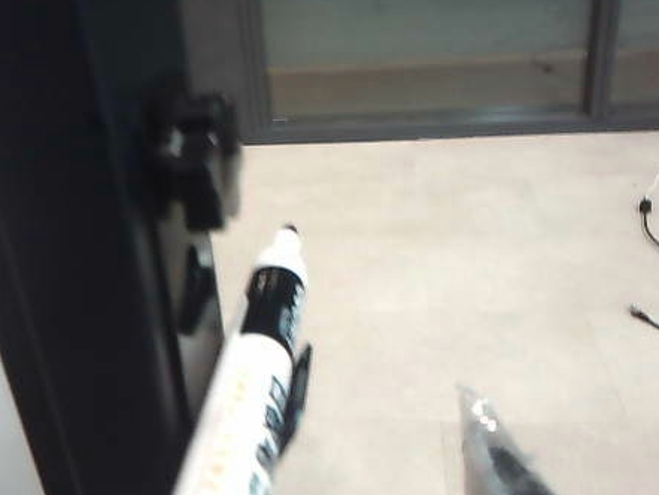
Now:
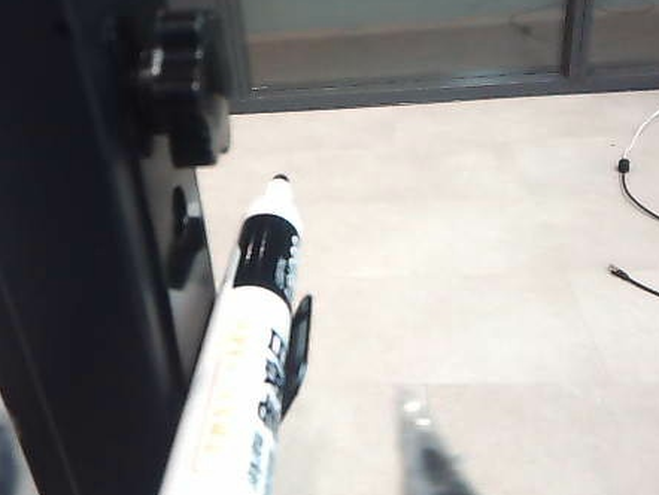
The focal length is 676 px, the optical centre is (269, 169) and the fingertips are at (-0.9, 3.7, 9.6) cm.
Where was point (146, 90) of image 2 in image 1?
[167, 168]
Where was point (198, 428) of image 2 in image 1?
[201, 467]
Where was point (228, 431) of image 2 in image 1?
[228, 471]
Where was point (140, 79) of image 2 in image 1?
[162, 158]
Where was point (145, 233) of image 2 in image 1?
[159, 283]
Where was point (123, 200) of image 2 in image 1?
[140, 255]
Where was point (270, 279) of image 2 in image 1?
[274, 328]
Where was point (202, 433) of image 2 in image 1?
[203, 471]
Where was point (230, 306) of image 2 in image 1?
[235, 353]
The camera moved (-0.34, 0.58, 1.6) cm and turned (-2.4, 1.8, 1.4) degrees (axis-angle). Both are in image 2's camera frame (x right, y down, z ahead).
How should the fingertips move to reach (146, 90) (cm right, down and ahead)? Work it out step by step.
In image 1: (167, 168)
Lens distortion: small
Corrected for the turn = (167, 168) rotated by (2.4, -1.8, -1.4) degrees = (145, 142)
Shift in y = 142 - 90 = 52 px
Pixels from centre = 142 - 169 = -27 px
Depth = (focal length × move down - pixels from centre × move ahead) / shift = (676 × 0.58 - (-27) × 1.6) / 52 = (392.08 - (-43.2)) / 52 = 435.28 / 52 = 8.4 cm
Right of the camera = (x - centre x) × depth / focal length = (146 - 269) × 8.4 / 676 = -1.5 cm
Down from the camera = (y - centre y) × depth / focal length = (90 - 169) × 8.4 / 676 = -1.0 cm
Offset = (right, down, depth) - fingertips = (-1.5, -1.0, 8.4) - (-0.9, 3.7, 9.6) = (-0.6, -4.7, -1.2) cm
Would the fingertips close on that exact spot? no
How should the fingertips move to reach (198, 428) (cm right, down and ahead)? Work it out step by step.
In image 1: (201, 467)
Lens distortion: small
Corrected for the turn = (201, 467) rotated by (2.4, -1.8, -1.4) degrees = (188, 437)
Shift in x = 188 - 198 = -10 px
Pixels from centre = 188 - 269 = -81 px
Depth = (focal length × move right - pixels from centre × move ahead) / shift = (676 × (-0.34) - (-81) × 1.6) / (-10) = (-229.84 - (-129.6)) / (-10) = -100.24 / (-10) = 10.0 cm
Right of the camera = (x - centre x) × depth / focal length = (198 - 269) × 10.0 / 676 = -1.1 cm
Down from the camera = (y - centre y) × depth / focal length = (428 - 169) × 10.0 / 676 = 3.8 cm
Offset = (right, down, depth) - fingertips = (-1.1, 3.8, 10.0) - (-0.9, 3.7, 9.6) = (-0.2, 0.1, 0.4) cm
Would the fingertips close on that exact spot? yes
